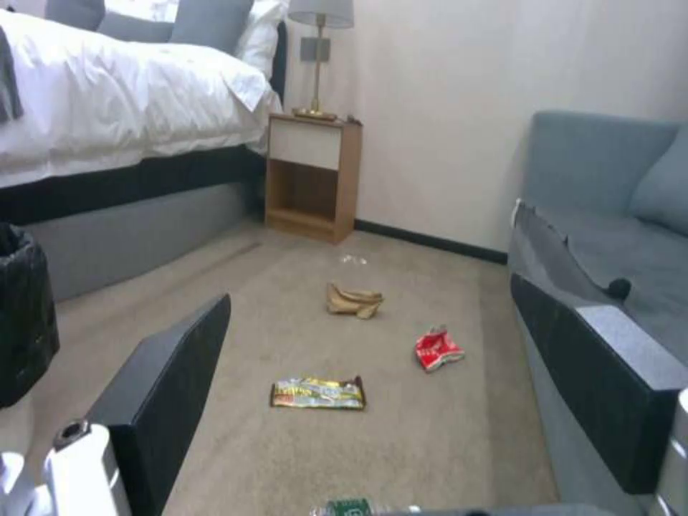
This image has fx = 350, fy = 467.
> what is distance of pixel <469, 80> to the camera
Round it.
It's roughly 173 cm from the lens.
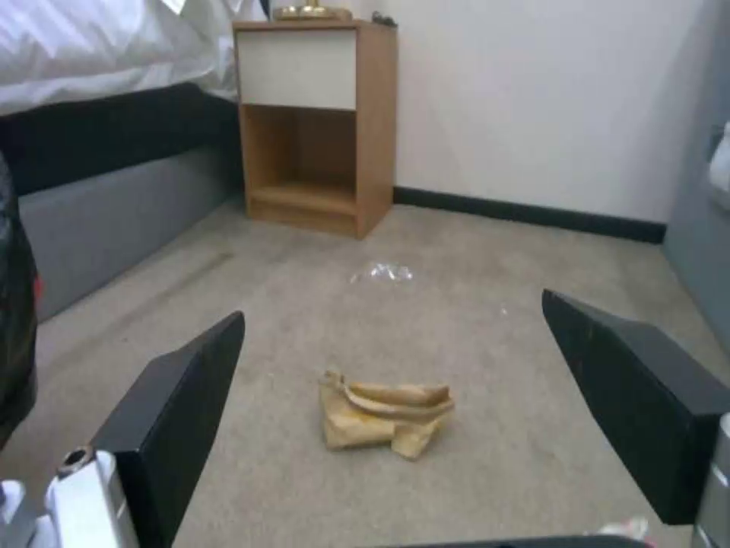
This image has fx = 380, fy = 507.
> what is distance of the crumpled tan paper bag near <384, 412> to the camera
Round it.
It's roughly 51 cm from the lens.
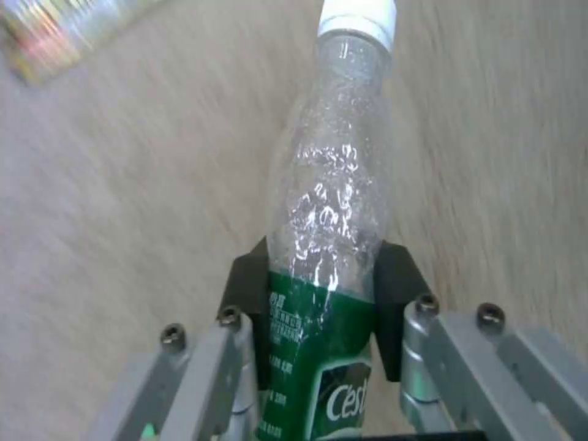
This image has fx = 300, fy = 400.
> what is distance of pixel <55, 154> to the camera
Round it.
It's roughly 26 cm from the lens.
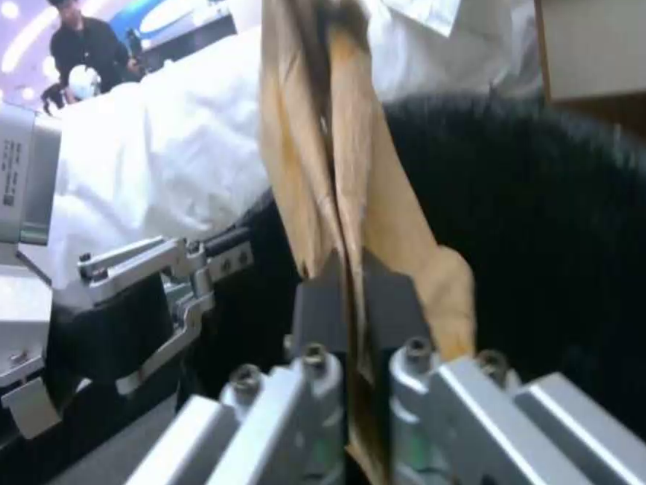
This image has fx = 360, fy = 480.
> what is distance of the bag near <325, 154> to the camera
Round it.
It's roughly 14 cm from the lens.
